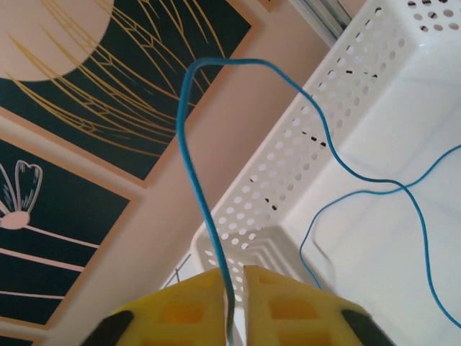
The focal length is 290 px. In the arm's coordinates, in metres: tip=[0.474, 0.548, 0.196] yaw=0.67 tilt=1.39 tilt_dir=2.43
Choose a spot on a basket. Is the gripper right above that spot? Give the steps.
Basket: pixel (302, 166)
Spot straight below the gripper: below the picture
Offset right in the picture ≈ -0.030 m
Offset up in the picture ≈ 0.201 m
Picture right, in the arm's axes = (cos(yaw), sin(yaw)) = (cos(0.67), sin(0.67)) = (0.784, 0.621)
Picture up, in the arm's axes = (-sin(yaw), cos(yaw)) = (-0.621, 0.784)
Move = offset right * picture right + offset up * picture up = -0.030 * (0.784, 0.621) + 0.201 * (-0.621, 0.784) = (-0.148, 0.139) m
Goal = tip + move = (0.474, 0.548) + (-0.148, 0.139) = (0.326, 0.687) m
Distance to move = sqrt((-0.148)^2 + 0.139^2) = 0.203 m
Lined up (within 0.02 m)? 0.203 >= 0.02, so no
